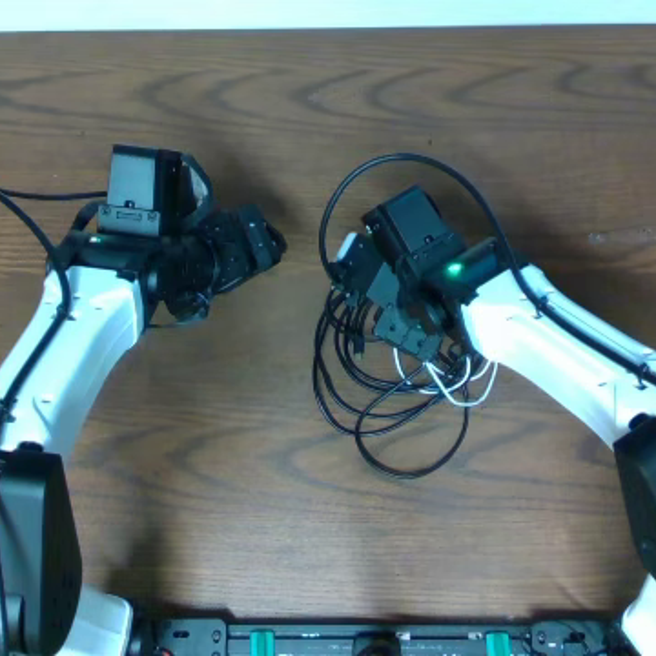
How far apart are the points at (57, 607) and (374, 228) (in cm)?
39.8
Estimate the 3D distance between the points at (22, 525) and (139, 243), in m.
0.250
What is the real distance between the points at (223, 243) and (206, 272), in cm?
3.5
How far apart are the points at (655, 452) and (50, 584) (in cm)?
33.5
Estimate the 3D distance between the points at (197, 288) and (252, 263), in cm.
5.5
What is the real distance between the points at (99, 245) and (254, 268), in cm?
18.0
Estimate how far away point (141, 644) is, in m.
0.698
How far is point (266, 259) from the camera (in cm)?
76.7
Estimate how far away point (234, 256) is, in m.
0.759
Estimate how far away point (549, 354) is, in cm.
54.2
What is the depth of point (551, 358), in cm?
54.0
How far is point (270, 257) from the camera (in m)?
0.765
